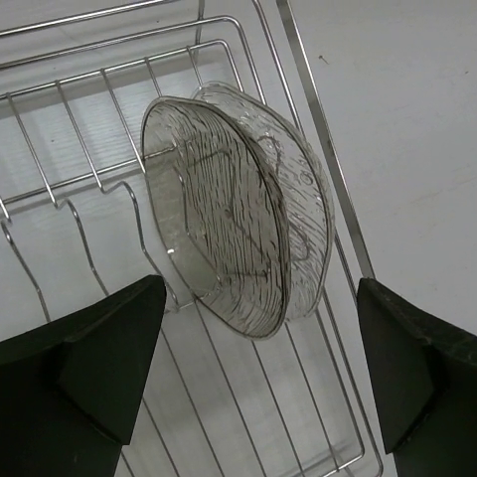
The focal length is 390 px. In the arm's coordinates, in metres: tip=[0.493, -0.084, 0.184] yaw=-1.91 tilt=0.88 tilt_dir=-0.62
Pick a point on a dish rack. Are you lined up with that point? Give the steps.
Dish rack: pixel (235, 406)
Where the gripper would land if lowered vertically: (214, 260)
Gap right in the image ≈ 0.027 m
Gap up in the image ≈ -0.133 m
Image right, in the arm's axes = (cos(yaw), sin(yaw)) = (cos(-1.91), sin(-1.91)) = (-0.333, -0.943)
Image up, in the arm's axes = (-sin(yaw), cos(yaw)) = (0.943, -0.333)
Move = gap right × image right + gap up × image up = 0.027 × (-0.333, -0.943) + (-0.133) × (0.943, -0.333) = (-0.134, 0.019) m
New position = tip + move = (0.493, -0.084) + (-0.134, 0.019) = (0.359, -0.065) m
Length of the move = √((-0.134)² + 0.019²) = 0.135 m
Lined up (within 0.02 m)? 0.135 ≥ 0.02, so no
